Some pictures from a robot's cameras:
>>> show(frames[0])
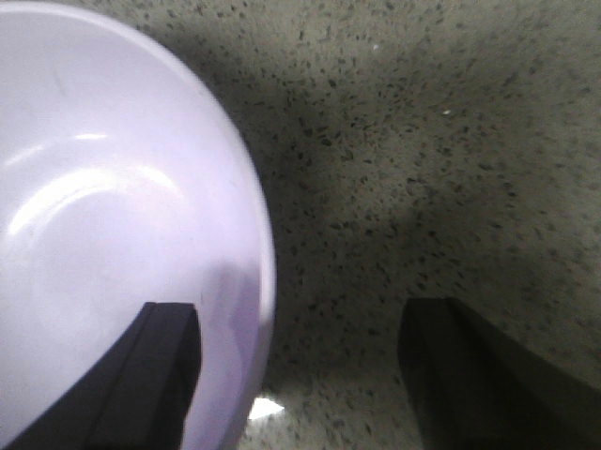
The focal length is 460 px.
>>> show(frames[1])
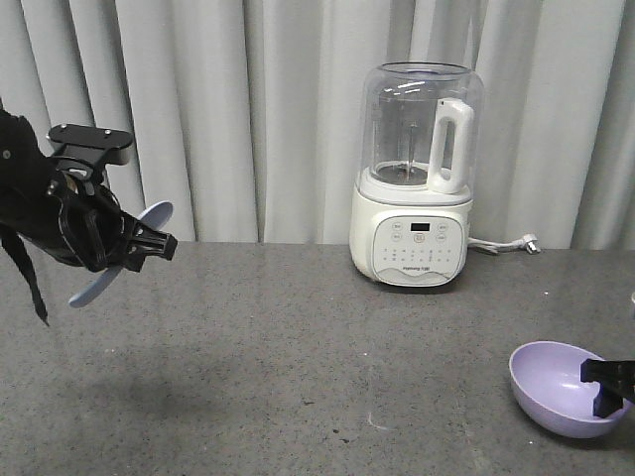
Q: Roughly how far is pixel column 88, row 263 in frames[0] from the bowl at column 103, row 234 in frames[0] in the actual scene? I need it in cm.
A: ~1.1 centimeters.
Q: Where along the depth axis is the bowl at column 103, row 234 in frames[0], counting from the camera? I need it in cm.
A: ~15.7 centimeters.
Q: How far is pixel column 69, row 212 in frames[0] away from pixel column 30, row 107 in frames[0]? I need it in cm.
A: ~3.6 centimeters.
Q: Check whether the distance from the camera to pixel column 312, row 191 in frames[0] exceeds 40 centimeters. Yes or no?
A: No.
